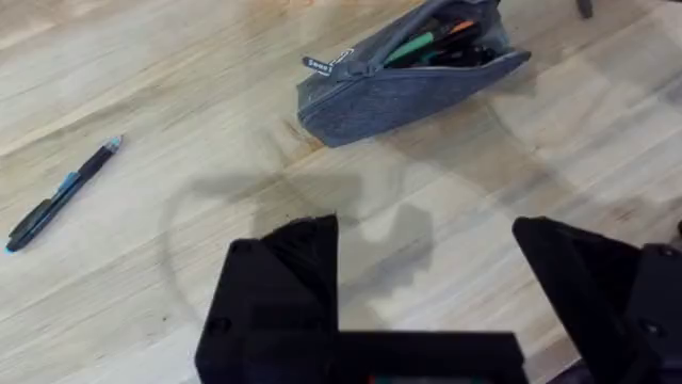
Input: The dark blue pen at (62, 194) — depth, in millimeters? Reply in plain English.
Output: The dark blue pen at (62, 194) appears at a camera distance of 370 mm.
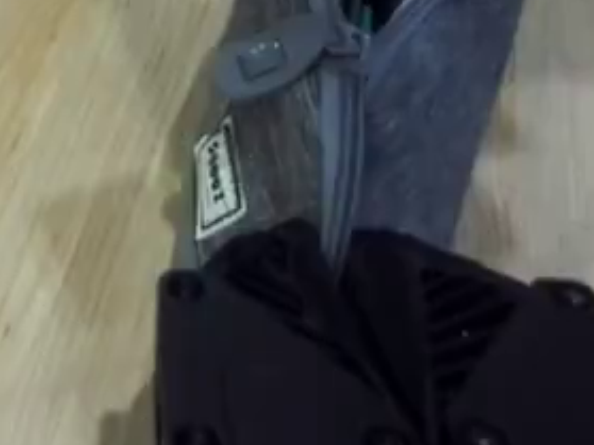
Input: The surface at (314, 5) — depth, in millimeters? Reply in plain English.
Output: The surface at (314, 5) appears at a camera distance of 212 mm.
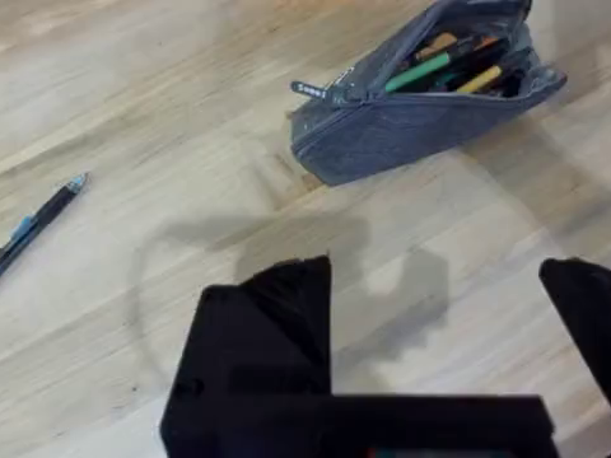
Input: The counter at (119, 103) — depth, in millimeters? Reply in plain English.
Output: The counter at (119, 103) appears at a camera distance of 412 mm.
